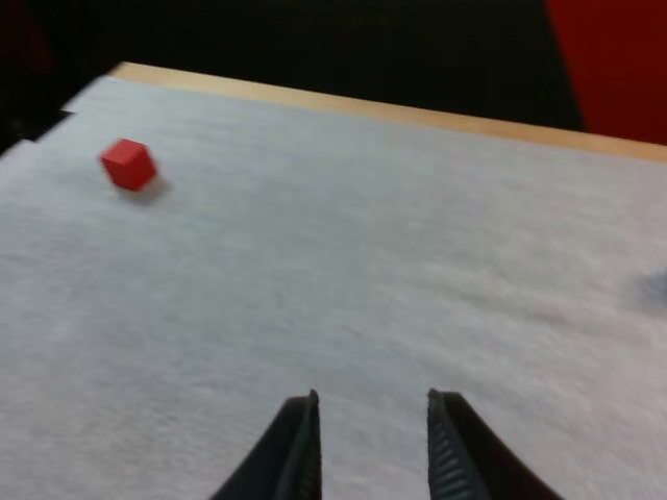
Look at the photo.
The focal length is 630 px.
Width across the red cube, please.
52 mm
What's the z-distance of the red cube from the camera?
707 mm
